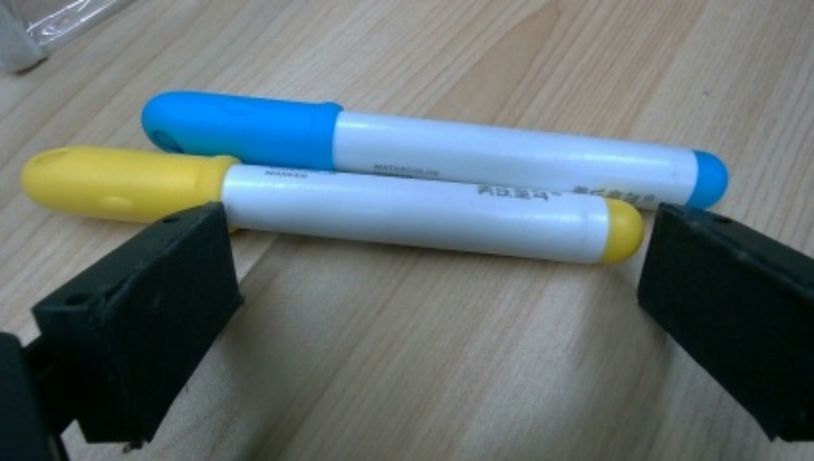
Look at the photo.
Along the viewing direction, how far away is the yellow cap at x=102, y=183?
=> Roughly 8.8 centimeters from the viewpoint.
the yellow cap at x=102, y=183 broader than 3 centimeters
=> no
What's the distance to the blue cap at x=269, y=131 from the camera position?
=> About 9.4 centimeters from the camera.
